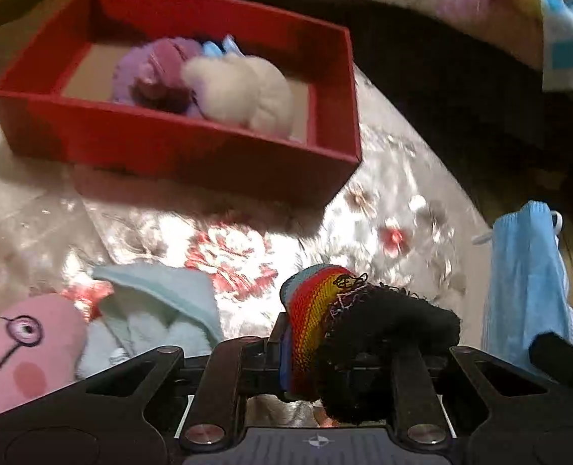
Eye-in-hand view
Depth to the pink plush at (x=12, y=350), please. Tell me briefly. I'd say 136 millimetres.
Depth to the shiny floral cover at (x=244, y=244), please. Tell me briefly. I'd say 277 millimetres.
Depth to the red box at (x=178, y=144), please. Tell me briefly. I'd say 245 millimetres.
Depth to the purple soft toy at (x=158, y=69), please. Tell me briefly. I'd say 267 millimetres.
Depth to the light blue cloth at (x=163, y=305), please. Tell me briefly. I'd say 200 millimetres.
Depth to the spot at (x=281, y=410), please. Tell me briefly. I'd say 230 millimetres.
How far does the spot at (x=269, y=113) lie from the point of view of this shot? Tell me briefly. Approximately 272 millimetres.
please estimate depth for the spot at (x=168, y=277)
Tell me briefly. It's 207 millimetres away.
